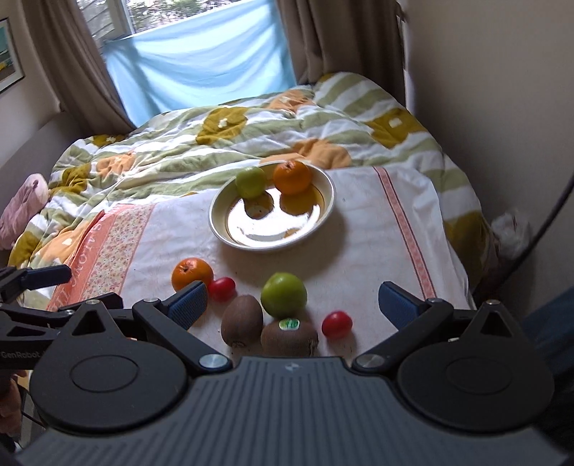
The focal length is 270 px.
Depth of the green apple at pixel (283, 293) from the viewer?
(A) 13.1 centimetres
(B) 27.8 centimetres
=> B
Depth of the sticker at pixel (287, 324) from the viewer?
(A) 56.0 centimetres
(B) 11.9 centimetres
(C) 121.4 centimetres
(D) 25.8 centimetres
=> D
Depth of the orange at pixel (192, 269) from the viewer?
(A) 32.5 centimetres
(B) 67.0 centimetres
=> A
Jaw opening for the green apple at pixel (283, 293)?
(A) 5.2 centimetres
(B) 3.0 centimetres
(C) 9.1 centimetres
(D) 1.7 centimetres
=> A
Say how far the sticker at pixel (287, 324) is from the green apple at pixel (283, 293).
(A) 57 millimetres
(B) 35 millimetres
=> B
